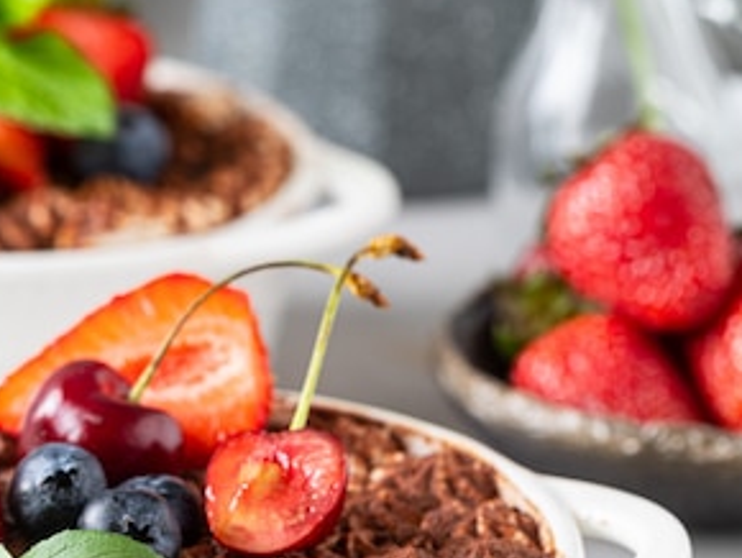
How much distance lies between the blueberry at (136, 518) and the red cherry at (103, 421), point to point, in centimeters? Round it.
2 cm
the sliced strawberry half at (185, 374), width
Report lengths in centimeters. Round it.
3 cm
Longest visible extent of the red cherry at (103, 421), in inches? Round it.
1 in
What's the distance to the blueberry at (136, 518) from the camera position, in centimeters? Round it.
59 cm
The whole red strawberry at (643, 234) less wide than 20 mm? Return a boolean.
false
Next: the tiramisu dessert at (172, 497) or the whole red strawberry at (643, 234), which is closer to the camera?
the tiramisu dessert
